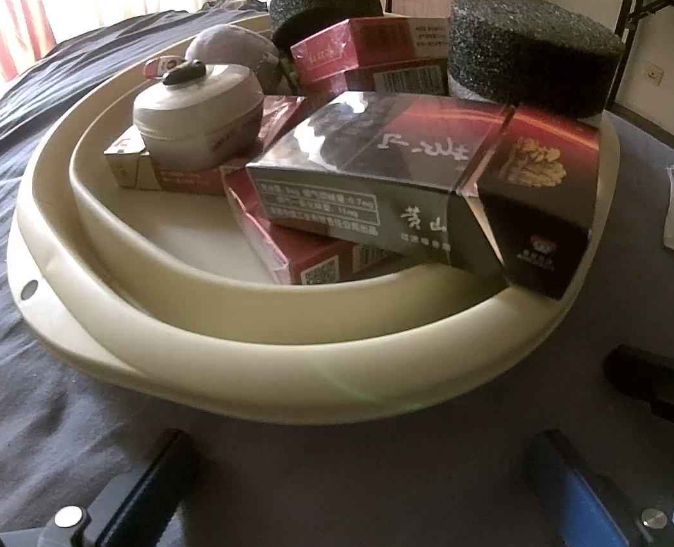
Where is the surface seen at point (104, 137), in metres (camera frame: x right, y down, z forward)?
(-0.109, -0.067, 0.154)

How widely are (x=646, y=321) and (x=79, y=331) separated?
7.41 inches

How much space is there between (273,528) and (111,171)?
5.98 inches

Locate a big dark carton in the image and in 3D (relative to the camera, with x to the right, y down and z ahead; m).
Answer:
(417, 183), at (0.016, -0.019, 0.077)

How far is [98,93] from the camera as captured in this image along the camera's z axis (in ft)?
0.548

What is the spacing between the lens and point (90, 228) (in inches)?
4.41

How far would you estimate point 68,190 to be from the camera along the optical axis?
133 millimetres

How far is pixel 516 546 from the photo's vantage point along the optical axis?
0.081m

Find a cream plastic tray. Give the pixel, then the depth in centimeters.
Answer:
[302,362], 6.9 centimeters

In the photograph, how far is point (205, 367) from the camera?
0.068m

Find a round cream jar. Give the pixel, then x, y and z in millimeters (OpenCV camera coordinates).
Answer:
(199, 112), at (-43, -52, 112)

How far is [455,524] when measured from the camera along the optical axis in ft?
0.286

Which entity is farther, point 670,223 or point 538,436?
point 670,223

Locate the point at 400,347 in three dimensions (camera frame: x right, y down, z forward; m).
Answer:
(0.012, 0.013, 0.070)

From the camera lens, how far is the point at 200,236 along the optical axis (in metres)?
0.125

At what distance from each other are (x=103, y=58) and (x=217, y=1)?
1.567 meters

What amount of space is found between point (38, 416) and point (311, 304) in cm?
10.3

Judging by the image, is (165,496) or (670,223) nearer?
(165,496)

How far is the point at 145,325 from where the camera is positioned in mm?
73

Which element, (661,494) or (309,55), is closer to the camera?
(661,494)
